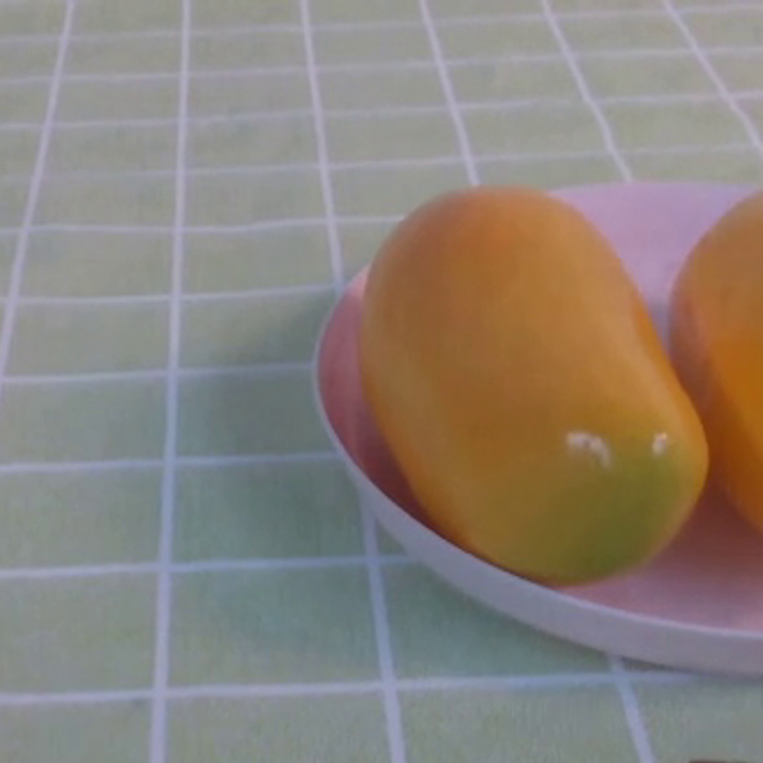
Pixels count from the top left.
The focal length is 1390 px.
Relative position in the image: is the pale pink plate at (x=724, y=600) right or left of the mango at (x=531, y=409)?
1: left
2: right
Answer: 2
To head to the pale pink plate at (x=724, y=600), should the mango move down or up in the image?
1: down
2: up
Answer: 1
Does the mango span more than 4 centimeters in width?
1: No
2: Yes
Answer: 2
